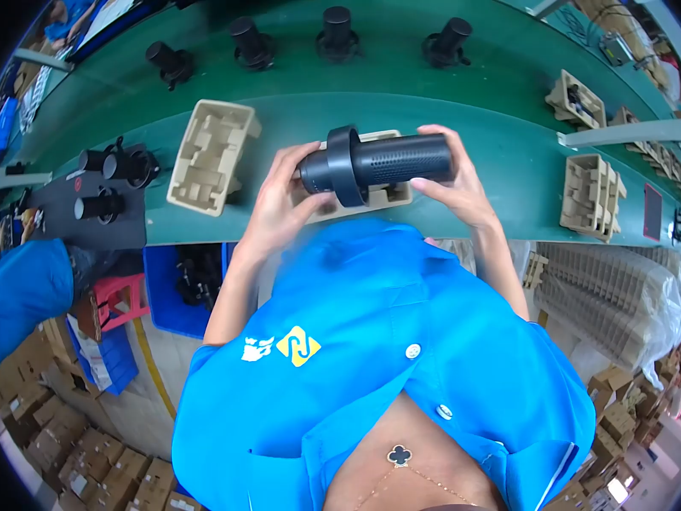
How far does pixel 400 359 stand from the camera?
0.157m

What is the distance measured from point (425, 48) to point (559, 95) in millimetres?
425

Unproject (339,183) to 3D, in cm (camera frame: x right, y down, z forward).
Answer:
(-0.1, -7.6, 27.1)

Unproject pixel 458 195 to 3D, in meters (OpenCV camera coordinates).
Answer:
(0.135, -0.071, 0.274)

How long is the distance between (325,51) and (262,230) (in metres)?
0.485

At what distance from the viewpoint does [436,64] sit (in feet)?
1.591

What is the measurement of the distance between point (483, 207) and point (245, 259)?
293 millimetres

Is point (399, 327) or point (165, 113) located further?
point (165, 113)

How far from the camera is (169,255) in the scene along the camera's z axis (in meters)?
1.169

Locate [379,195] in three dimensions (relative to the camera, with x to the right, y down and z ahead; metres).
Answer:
(0.071, -0.110, 0.468)

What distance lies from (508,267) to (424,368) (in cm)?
23.9

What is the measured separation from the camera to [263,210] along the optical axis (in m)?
0.282

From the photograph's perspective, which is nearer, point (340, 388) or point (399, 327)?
point (340, 388)

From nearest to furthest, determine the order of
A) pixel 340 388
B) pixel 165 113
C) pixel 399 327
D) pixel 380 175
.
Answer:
1. pixel 340 388
2. pixel 399 327
3. pixel 380 175
4. pixel 165 113

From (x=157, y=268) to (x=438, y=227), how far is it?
1279mm

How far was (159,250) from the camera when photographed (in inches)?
42.89

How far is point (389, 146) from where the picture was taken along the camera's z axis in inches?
10.77

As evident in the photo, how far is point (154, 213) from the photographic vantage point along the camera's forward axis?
58.8 centimetres

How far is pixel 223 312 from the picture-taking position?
30.9 centimetres

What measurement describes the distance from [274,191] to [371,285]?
0.156m

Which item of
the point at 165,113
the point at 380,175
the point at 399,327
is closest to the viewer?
the point at 399,327

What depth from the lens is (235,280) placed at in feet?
0.979

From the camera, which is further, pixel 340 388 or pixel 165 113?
pixel 165 113
